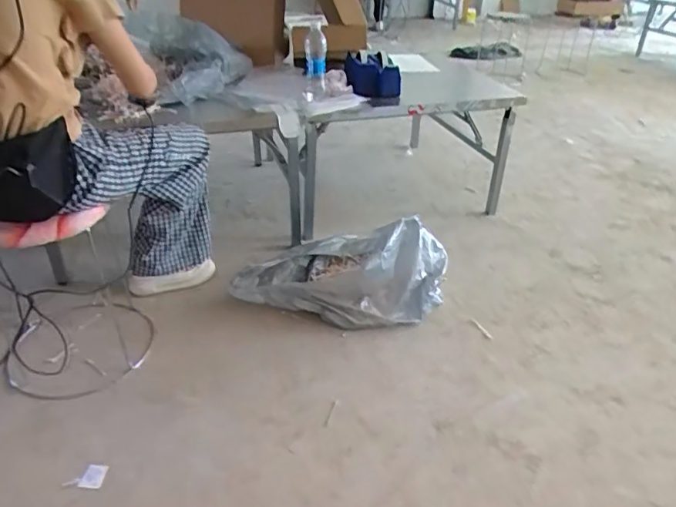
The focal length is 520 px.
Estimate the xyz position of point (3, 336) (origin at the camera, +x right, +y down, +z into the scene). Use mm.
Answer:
(-835, 207, 1293)

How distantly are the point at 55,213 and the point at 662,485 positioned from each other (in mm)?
1328

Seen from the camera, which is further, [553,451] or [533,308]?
[533,308]

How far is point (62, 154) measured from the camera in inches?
38.15

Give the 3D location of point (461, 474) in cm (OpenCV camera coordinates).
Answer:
(25.0, 44.8, 105.0)

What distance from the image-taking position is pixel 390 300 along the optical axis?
4.691 ft

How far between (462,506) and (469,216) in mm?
1102

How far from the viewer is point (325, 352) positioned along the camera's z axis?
1.352 meters

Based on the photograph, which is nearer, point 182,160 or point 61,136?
point 61,136

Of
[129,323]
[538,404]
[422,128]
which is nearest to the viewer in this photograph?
[538,404]

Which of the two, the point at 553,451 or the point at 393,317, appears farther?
the point at 393,317

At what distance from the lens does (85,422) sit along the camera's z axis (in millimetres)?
1158

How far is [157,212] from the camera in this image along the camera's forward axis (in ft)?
4.531

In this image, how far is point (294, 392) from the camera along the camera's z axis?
1239 millimetres

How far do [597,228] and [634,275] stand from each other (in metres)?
0.204

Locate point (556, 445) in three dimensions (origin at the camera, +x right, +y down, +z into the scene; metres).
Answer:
(0.480, 0.423, 1.139)

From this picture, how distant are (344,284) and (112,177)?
25.12 inches

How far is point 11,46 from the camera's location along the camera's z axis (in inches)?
33.01

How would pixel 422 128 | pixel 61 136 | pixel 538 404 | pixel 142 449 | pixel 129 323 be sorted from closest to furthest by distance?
1. pixel 61 136
2. pixel 142 449
3. pixel 538 404
4. pixel 129 323
5. pixel 422 128

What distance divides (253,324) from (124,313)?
375mm

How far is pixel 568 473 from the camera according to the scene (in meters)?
1.083

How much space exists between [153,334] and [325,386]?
0.504 meters

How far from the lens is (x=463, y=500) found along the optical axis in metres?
1.014
